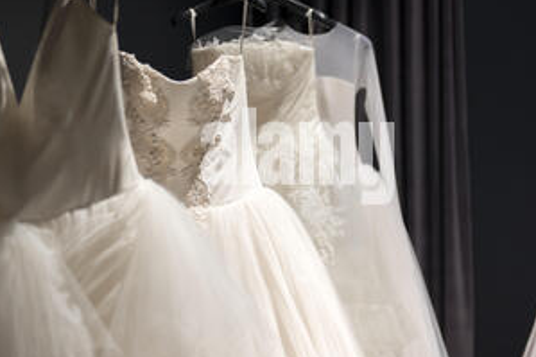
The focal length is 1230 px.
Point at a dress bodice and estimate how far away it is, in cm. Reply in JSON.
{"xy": [27, 131], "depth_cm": 217.0}
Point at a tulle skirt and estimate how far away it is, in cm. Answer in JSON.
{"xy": [95, 307], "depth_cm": 220.8}
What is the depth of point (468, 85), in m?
2.978
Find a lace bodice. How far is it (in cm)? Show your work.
Location: (289, 130)
Edge pixels: (253, 38), (332, 261)
Size in the image = sqrt((332 - 253)**2 + (261 - 38)**2) = 237 px
Real size ~ 59.7 cm
Distance from the camera = focal length * real size / size in the image = 1230 * 59.7 / 237 = 309.8 cm
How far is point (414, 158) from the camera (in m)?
3.363
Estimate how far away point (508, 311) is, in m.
2.856
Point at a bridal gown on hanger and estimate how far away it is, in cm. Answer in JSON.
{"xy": [343, 212], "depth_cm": 312.7}
